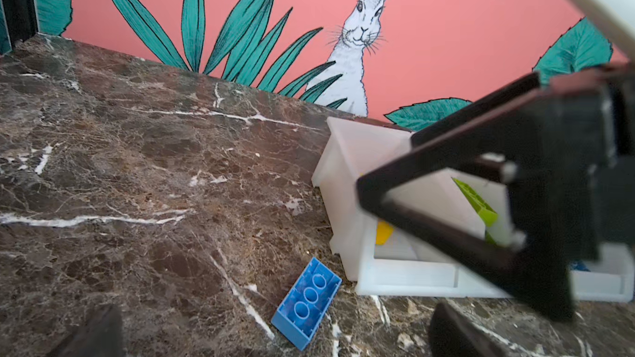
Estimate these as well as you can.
true width of the blue brick at pixel x=297, y=317 (centimetres): 3.3
the blue brick at pixel x=297, y=317 measured length (centimetres): 6.7
